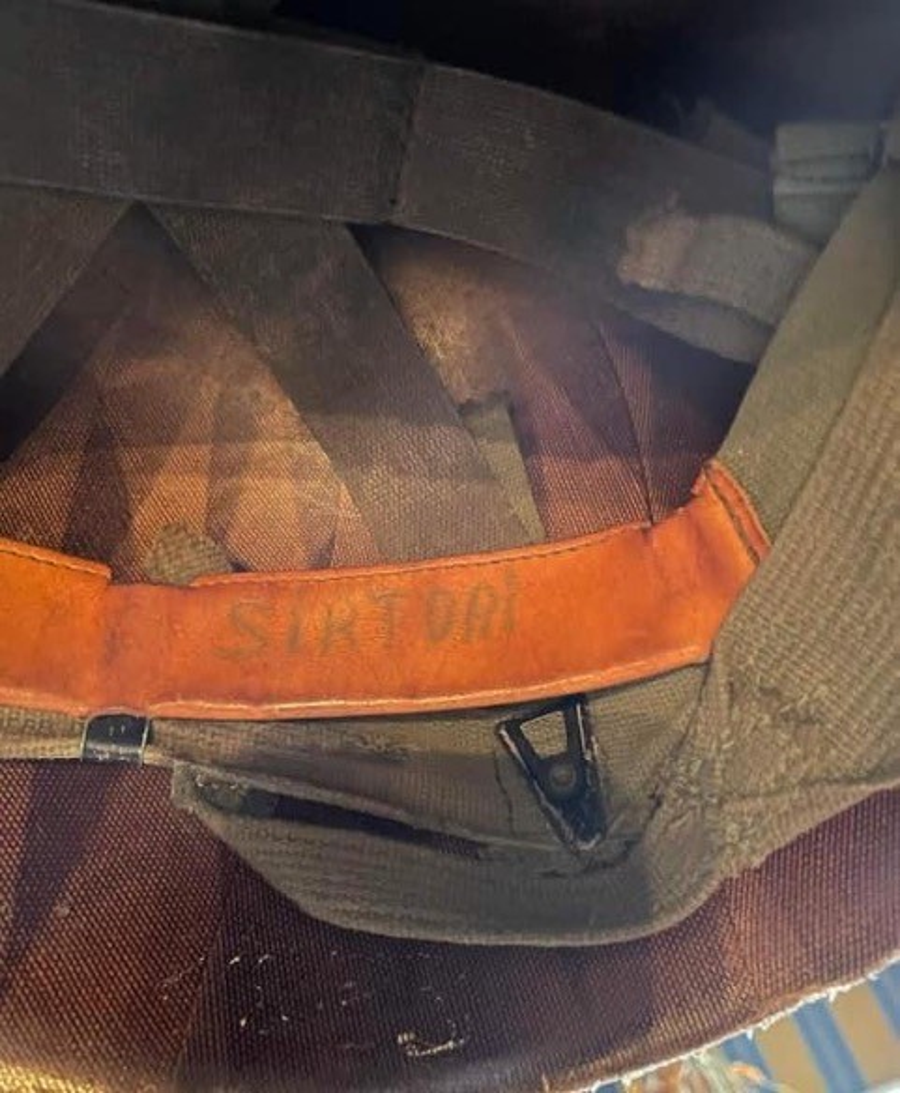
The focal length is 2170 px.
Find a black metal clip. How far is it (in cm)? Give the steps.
Location: (562, 773)
Opposite edges: (537, 710), (590, 846)
Span in pixels = sqrt((590 - 537)**2 + (846 - 710)**2) = 146 px
Actual span ~ 2.6 cm
Depth = focal length * actual span / span in pixels = 2170 * 2.6 / 146 = 38.6 cm
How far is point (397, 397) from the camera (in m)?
0.413
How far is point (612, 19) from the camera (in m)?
0.401
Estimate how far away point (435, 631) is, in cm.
38.7
